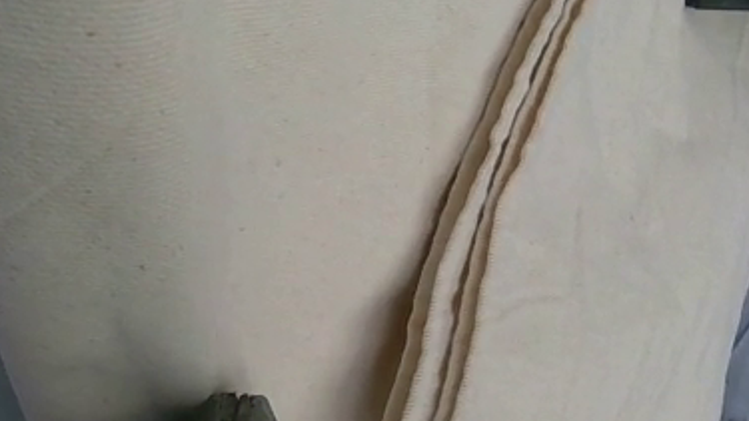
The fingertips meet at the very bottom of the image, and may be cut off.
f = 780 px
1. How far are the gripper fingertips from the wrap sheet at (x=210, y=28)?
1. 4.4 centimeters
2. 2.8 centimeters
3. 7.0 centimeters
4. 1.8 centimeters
3
